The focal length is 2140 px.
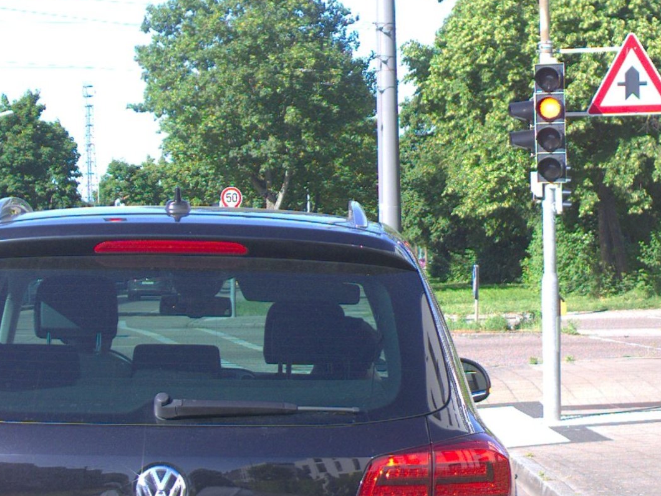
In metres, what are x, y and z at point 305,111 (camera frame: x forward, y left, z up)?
(68.67, 0.78, 4.35)

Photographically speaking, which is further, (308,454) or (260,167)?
(260,167)

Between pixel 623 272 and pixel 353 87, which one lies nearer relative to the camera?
pixel 623 272

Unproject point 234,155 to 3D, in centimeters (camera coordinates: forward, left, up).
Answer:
(7157, 321, 310)

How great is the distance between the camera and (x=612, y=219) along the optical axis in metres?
59.0

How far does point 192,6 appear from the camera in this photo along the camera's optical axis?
68335 millimetres

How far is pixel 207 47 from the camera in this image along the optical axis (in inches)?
2668

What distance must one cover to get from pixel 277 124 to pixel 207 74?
418cm

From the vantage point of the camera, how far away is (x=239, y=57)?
66.8 meters

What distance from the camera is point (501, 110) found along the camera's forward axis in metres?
51.2

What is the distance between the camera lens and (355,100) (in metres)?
68.1

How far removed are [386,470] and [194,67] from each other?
64414 millimetres

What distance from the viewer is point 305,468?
188 inches

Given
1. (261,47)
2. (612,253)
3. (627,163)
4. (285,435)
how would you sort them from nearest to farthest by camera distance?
(285,435)
(627,163)
(612,253)
(261,47)

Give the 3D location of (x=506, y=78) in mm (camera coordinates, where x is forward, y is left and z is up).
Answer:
(52411, -4290, 4126)

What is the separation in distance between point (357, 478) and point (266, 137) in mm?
64601

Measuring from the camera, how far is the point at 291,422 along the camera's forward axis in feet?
15.5

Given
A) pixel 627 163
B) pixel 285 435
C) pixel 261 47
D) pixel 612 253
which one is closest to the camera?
pixel 285 435

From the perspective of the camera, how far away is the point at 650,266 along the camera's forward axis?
173ft

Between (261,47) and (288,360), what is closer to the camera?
(288,360)

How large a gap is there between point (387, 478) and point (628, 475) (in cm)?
982

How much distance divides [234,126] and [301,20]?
3.93 metres

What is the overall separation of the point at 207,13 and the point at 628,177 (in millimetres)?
23084
